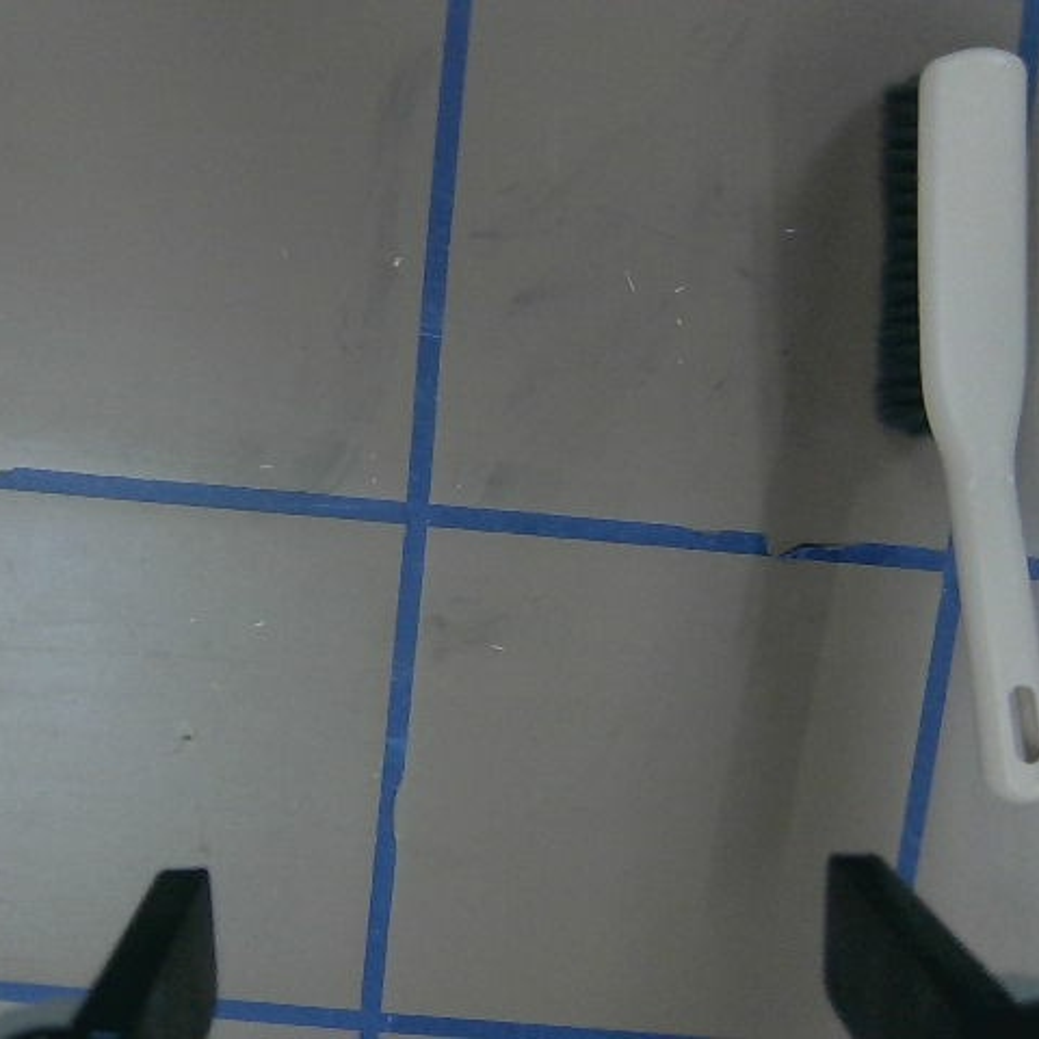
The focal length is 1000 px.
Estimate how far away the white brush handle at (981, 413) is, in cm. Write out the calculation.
Physical size ≈ 27.1 cm
Edges: (965, 53), (998, 793)
Size in the image = √((998 - 965)² + (793 - 53)²) = 741 px
Distance = focal length · physical size / size in the image = 1000 · 27.1 / 741 = 36.6 cm
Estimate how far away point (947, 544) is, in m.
0.442
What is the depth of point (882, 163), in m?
0.420
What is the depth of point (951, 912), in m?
0.465
